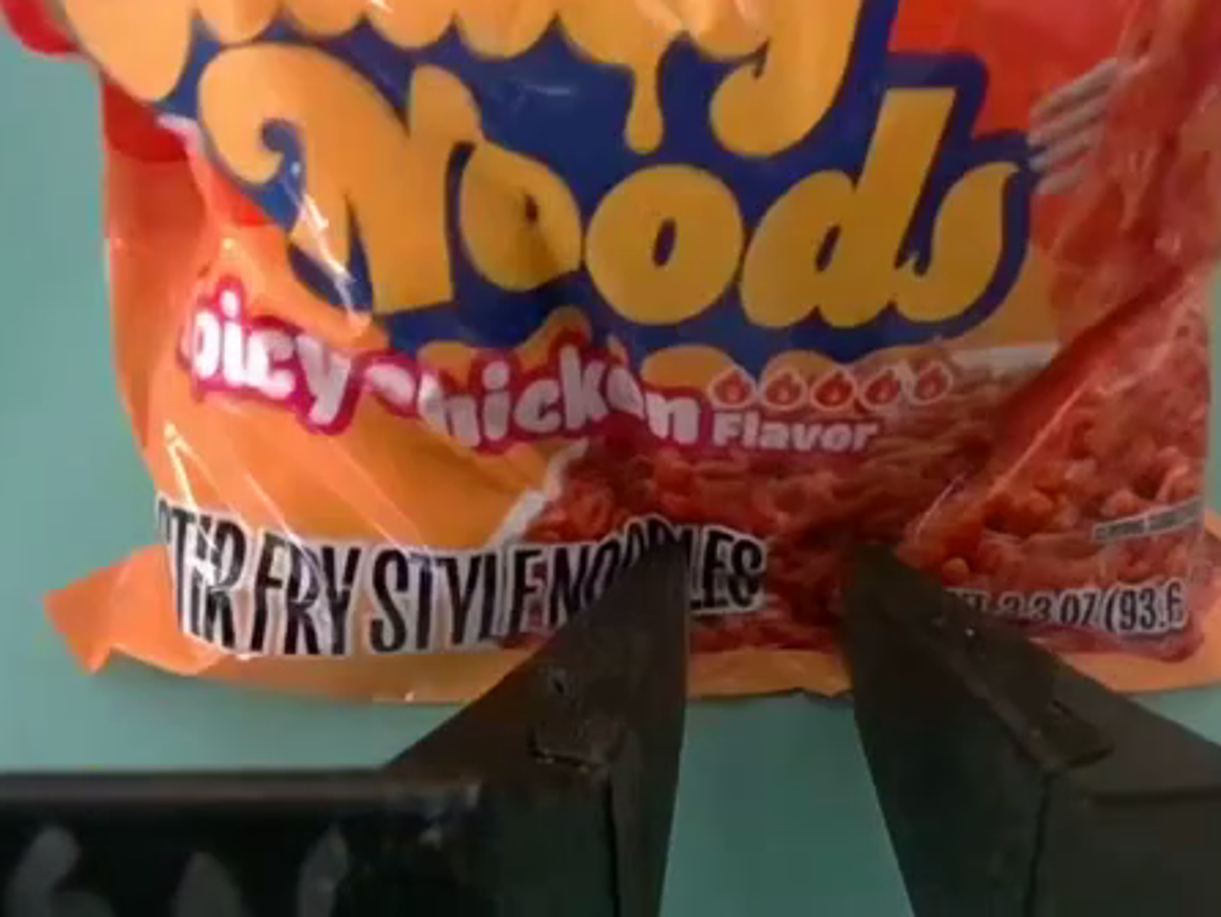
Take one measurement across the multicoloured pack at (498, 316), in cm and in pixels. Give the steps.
Actual size: about 12.8 cm
Edge pixels: (113, 316), (1208, 316)
Size in the image = 1208 - 113 = 1095 px
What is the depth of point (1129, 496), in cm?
10.7
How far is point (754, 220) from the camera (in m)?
0.084
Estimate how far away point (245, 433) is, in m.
0.097
